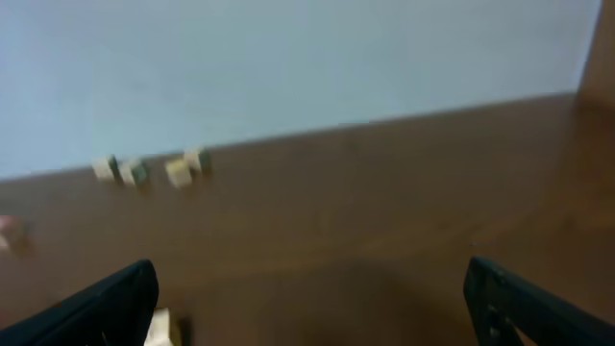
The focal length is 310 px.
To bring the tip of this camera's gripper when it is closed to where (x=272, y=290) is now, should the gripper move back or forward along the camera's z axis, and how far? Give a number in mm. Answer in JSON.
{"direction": "forward", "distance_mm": 210}

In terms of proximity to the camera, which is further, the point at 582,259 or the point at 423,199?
the point at 423,199

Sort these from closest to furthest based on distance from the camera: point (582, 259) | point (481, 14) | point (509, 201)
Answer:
point (582, 259) < point (509, 201) < point (481, 14)

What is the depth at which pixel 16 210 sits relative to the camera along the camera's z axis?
0.514m

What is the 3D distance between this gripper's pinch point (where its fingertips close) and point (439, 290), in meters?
0.231

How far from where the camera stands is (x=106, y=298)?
0.073 m

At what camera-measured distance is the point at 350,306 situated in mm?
278

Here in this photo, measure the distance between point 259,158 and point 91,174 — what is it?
0.334 m

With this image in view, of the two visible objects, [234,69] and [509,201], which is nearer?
[509,201]

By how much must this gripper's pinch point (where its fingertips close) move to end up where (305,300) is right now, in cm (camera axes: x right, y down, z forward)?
(0.1, 8.5, 19.5)

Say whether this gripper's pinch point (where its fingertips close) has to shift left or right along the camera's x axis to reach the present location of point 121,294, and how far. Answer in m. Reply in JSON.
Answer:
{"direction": "left", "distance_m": 0.046}

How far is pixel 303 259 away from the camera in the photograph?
33.3 centimetres

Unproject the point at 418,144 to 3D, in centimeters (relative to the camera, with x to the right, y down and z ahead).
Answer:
(18.9, -4.5, 51.7)

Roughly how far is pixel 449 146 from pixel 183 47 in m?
0.471

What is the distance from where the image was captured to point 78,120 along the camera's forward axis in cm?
58.2

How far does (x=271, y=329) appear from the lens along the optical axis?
26.9 cm

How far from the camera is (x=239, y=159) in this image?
563 millimetres

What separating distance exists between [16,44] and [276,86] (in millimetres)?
435

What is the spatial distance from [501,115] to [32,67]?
2.739 feet

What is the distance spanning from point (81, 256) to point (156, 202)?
118mm

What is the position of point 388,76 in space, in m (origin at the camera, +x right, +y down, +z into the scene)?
(0.156, -0.177, 0.576)

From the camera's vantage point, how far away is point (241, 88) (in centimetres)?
56.8

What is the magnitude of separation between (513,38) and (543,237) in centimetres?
41.7

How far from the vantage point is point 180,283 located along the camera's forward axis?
32.9 cm

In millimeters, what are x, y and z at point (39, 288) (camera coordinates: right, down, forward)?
(-301, 133, 351)

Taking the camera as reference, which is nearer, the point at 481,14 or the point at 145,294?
the point at 145,294

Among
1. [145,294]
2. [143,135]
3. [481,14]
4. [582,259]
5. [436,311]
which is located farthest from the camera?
[143,135]
